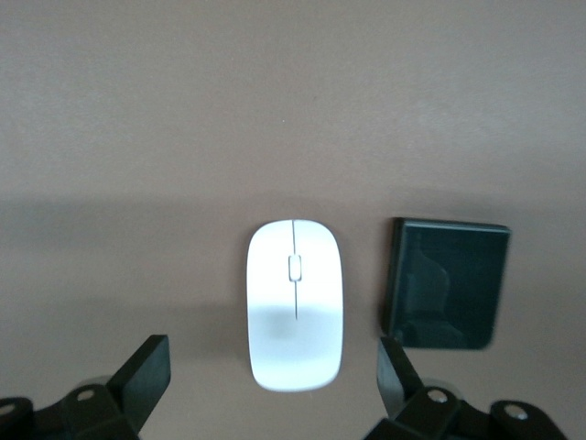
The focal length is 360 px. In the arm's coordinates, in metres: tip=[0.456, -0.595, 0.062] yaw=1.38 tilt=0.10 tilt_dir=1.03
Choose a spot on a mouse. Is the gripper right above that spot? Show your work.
Mouse: pixel (294, 263)
Where the gripper would land: (271, 324)
Offset right in the image ≈ 0.014 m
Offset up in the image ≈ 0.035 m
Image right, in the arm's axes = (cos(yaw), sin(yaw)) = (cos(1.38), sin(1.38)) = (0.190, 0.982)
Image up, in the arm's axes = (-sin(yaw), cos(yaw)) = (-0.982, 0.190)
Move = offset right * image right + offset up * image up = 0.014 * (0.190, 0.982) + 0.035 * (-0.982, 0.190) = (-0.032, 0.020) m
New position = tip + move = (0.456, -0.595) + (-0.032, 0.020) = (0.424, -0.575) m
Distance to move = sqrt((-0.032)^2 + 0.020^2) = 0.038 m
Lined up (within 0.02 m)? 0.038 >= 0.02, so no
